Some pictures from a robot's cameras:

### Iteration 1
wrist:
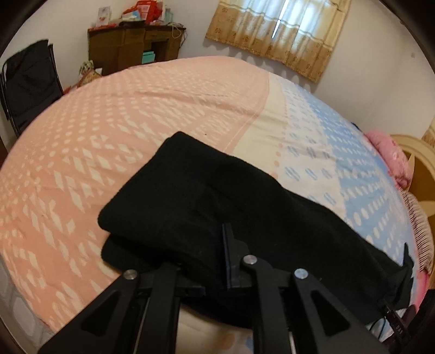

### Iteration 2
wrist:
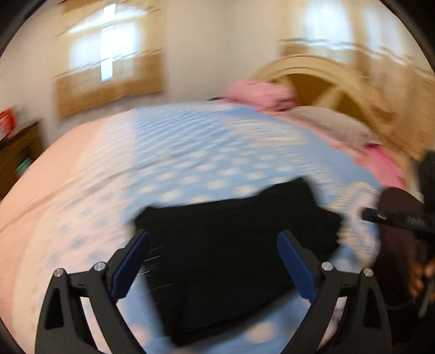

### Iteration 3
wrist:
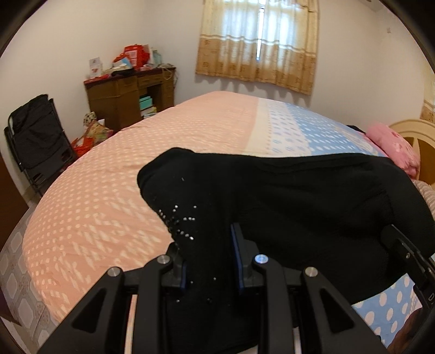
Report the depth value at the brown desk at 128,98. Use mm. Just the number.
1393
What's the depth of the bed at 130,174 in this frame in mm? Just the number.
302
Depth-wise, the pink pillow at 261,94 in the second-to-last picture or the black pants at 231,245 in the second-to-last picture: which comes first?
black pants
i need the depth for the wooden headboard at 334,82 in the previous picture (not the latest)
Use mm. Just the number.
756
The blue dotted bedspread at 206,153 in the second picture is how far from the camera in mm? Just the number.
466
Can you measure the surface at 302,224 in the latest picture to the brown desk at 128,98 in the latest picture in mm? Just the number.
1826
